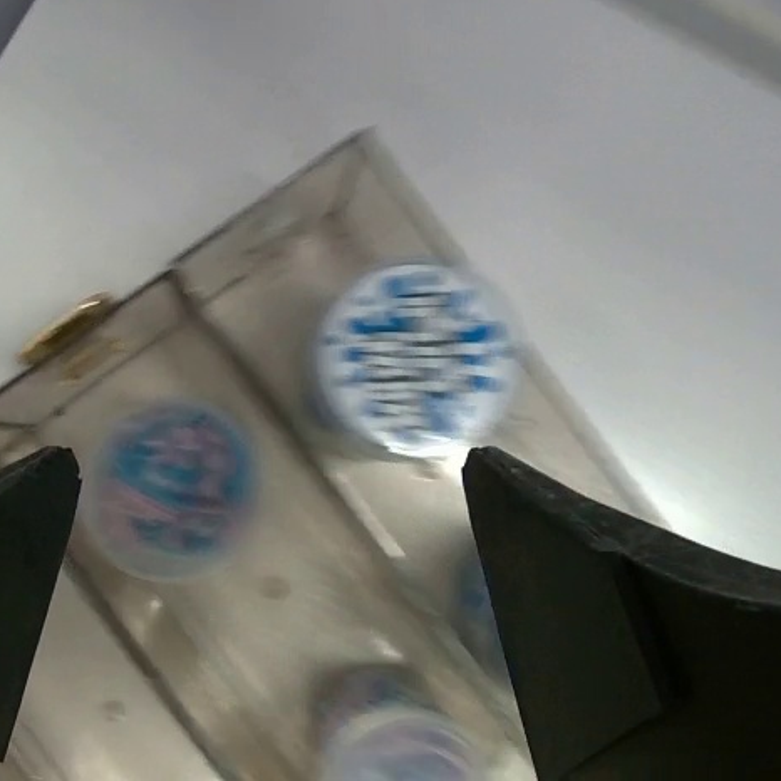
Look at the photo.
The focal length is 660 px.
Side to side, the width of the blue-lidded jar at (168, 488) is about 5.5 centimeters.
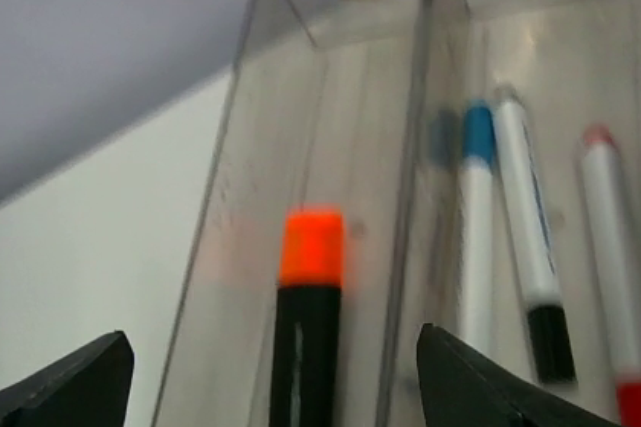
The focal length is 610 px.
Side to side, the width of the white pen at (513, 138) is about 1.3 centimeters.
